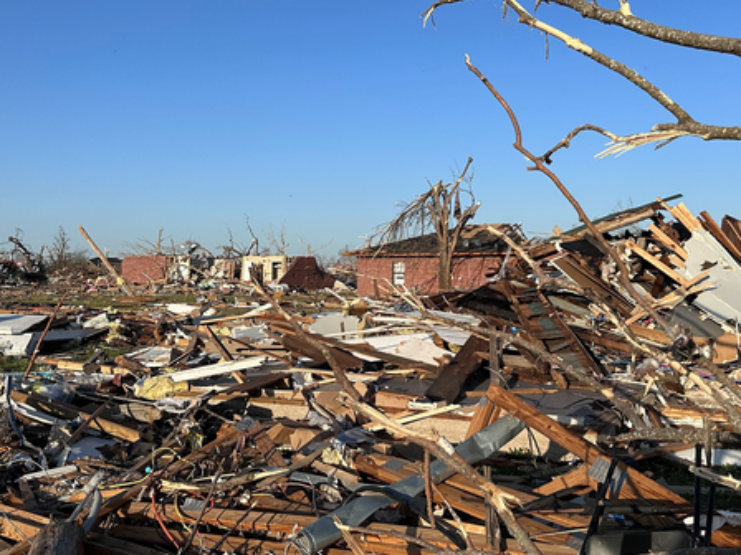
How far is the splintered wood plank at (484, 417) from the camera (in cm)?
521.9
